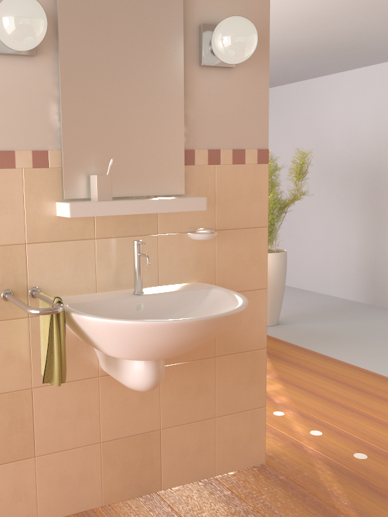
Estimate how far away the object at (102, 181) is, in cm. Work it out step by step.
Edge pixels: (111, 158), (111, 200)
Actual span ≈ 15.1 cm
Span in pixels = 200 - 158 = 42 px
Focal length ≈ 600 px
Distance = focal length * actual span / span in pixels = 600 * 15.1 / 42 = 215.7 cm
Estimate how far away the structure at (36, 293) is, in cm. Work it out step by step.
Edge pixels: (1, 293), (63, 309)
Actual span ≈ 21.3 cm
Span in pixels = sqrt((63 - 1)^2 + (309 - 293)^2) = 64 px
Distance = focal length * actual span / span in pixels = 600 * 21.3 / 64 = 199.7 cm
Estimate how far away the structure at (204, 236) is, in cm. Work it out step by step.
Edge pixels: (188, 235), (217, 235)
Actual span ≈ 11.5 cm
Span in pixels = 217 - 188 = 29 px
Distance = focal length * actual span / span in pixels = 600 * 11.5 / 29 = 237.9 cm
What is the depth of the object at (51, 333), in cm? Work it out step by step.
Edge pixels: (52, 296), (53, 385)
Actual span ≈ 29.9 cm
Span in pixels = sqrt((53 - 52)^2 + (385 - 296)^2) = 89 px
Distance = focal length * actual span / span in pixels = 600 * 29.9 / 89 = 201.6 cm
